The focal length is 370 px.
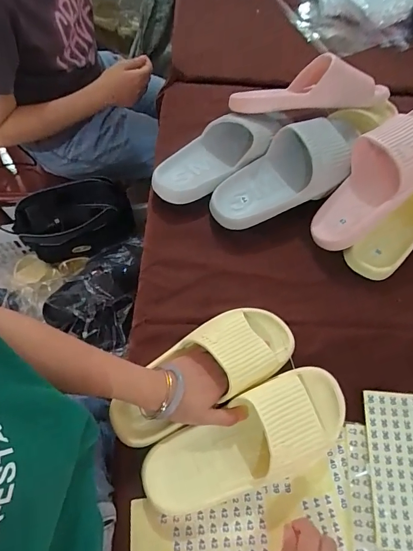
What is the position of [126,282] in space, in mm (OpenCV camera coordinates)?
(-176, 15, 822)

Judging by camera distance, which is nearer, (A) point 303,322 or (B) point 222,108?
(A) point 303,322

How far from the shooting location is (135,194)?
3.553ft

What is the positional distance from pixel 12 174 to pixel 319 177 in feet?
2.954

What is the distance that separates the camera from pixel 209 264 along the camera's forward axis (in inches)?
22.32

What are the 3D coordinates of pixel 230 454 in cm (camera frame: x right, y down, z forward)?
(2.8, 20.9, 43.5)

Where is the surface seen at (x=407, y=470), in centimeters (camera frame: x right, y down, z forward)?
(24.4, 23.7, 45.3)

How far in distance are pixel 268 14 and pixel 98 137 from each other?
51.1 cm

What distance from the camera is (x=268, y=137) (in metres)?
0.607

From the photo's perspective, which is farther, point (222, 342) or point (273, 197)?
point (273, 197)

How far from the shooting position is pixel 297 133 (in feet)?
1.954

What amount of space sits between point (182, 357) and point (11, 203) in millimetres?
830

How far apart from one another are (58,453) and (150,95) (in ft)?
3.345

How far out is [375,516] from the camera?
43.2 centimetres

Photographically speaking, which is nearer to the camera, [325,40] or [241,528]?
[241,528]

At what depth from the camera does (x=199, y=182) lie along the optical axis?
0.598 m

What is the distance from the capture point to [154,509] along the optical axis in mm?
427

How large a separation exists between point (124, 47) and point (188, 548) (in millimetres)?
1488

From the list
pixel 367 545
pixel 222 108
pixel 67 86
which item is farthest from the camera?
pixel 67 86

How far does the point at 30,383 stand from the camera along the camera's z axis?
292 millimetres

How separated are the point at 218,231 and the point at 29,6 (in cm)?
50.6

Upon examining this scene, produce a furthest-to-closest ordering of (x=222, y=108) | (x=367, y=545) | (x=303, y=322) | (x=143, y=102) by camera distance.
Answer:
(x=143, y=102), (x=222, y=108), (x=303, y=322), (x=367, y=545)

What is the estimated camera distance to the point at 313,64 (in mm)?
654
